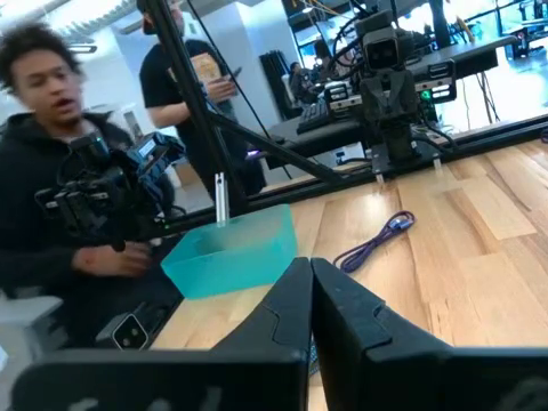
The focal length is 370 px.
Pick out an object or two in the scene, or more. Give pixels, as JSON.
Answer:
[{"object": "person", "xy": [13, 211]}]

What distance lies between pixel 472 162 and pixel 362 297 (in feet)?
2.158

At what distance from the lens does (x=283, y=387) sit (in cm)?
3.5

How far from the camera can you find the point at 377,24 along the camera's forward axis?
545mm

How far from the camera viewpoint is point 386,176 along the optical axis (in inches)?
28.28

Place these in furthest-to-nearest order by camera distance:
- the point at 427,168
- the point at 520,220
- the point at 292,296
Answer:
the point at 427,168
the point at 520,220
the point at 292,296

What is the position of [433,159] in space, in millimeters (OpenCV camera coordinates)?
(292, -85, 669)

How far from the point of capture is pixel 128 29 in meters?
4.233

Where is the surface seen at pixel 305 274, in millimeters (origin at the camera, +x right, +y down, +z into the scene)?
(8, 17, 91)

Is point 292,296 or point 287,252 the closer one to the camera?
point 292,296

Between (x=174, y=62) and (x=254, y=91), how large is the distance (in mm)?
3019

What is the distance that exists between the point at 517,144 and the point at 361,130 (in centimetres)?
44.8

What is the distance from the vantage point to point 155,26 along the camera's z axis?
2.304 ft

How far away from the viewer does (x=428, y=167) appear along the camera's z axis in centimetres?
69.2

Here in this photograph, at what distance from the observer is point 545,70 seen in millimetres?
3852

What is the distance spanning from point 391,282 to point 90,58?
480.7 centimetres

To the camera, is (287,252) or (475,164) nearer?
(287,252)

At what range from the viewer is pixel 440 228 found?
0.472 m
